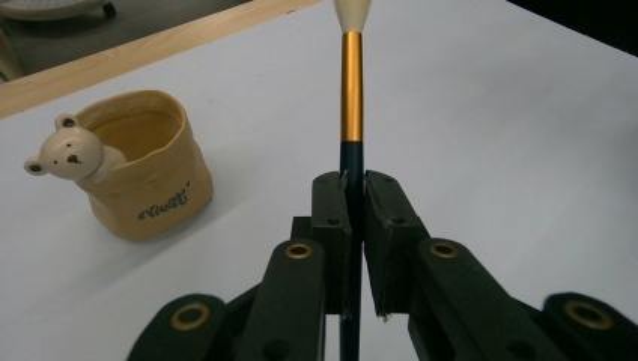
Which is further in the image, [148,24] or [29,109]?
[148,24]

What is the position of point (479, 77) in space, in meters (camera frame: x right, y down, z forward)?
(0.178, -0.115, 0.363)

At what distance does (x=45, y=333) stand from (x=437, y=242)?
0.251 meters

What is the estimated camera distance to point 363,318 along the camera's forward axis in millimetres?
212

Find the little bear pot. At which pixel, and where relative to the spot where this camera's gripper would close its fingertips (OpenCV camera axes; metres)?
(140, 169), offset (-0.115, -0.014, 0.078)

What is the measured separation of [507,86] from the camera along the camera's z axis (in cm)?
35.4

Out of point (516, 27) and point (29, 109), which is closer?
point (29, 109)

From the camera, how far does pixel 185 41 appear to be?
42.9 cm

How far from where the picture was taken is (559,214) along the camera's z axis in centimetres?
26.2

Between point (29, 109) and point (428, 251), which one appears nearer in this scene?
point (428, 251)

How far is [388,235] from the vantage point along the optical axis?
74mm

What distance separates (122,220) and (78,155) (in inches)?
2.50

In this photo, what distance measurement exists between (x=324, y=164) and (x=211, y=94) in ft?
0.485

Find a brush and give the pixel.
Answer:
[349, 91]

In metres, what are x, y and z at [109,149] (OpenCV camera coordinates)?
(-0.119, -0.018, 0.184)

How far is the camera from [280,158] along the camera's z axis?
0.951ft

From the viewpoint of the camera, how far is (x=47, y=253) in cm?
23.4

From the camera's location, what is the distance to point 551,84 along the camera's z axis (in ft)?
1.173

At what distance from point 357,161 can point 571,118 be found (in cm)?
34.6
